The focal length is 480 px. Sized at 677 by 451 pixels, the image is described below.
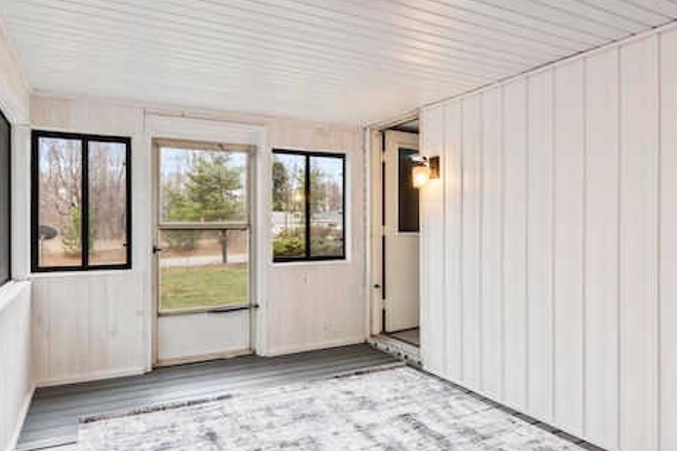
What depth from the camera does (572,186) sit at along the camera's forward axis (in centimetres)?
310

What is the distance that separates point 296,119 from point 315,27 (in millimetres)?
2416

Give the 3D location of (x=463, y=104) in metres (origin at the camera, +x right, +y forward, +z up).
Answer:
(1.07, 4.00, 1.03)

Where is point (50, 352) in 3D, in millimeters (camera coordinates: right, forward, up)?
(-2454, 4183, -1083)

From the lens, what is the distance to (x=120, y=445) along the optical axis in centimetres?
306

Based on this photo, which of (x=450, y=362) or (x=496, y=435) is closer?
(x=496, y=435)

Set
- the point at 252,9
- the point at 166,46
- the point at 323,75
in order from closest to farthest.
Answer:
the point at 252,9
the point at 166,46
the point at 323,75

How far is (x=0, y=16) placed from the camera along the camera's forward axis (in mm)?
2575

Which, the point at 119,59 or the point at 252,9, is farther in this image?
the point at 119,59

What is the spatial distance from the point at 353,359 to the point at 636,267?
290 centimetres

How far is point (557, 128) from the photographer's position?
3.19 meters

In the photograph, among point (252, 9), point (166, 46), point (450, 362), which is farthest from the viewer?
point (450, 362)

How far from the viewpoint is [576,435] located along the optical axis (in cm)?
307

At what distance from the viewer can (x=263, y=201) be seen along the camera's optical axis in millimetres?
4992

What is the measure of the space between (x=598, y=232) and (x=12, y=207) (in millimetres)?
4350

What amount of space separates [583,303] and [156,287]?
3.79 meters

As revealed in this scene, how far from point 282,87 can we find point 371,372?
2.66 m

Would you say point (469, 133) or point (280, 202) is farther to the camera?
point (280, 202)

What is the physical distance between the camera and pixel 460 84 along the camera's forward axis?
3718mm

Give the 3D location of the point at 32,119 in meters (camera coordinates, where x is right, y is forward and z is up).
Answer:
(-2.56, 4.10, 0.89)

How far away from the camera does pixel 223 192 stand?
5028mm

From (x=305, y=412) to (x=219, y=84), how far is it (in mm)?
2602

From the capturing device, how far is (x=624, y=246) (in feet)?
9.18
